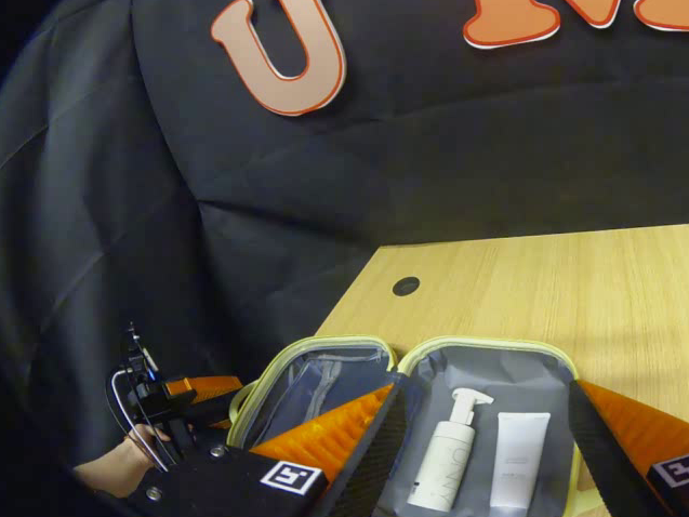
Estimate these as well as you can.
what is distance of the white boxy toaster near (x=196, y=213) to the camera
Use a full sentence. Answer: I can't find the white boxy toaster in this picture.
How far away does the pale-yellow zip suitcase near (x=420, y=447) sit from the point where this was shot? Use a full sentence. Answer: From the viewpoint of this photo, the pale-yellow zip suitcase near (x=420, y=447) is 33.9 cm away.
